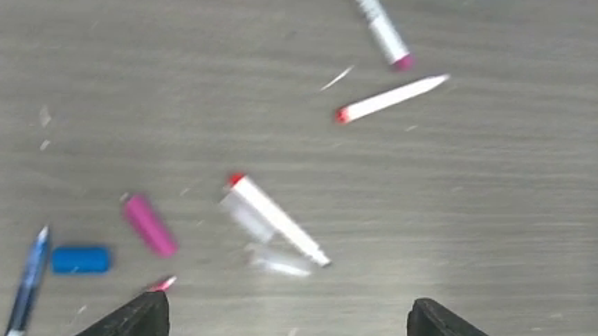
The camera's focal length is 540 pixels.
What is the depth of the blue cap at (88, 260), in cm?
30.2
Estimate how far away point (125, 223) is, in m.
0.335
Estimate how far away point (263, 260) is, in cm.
35.0
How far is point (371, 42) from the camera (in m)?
0.368
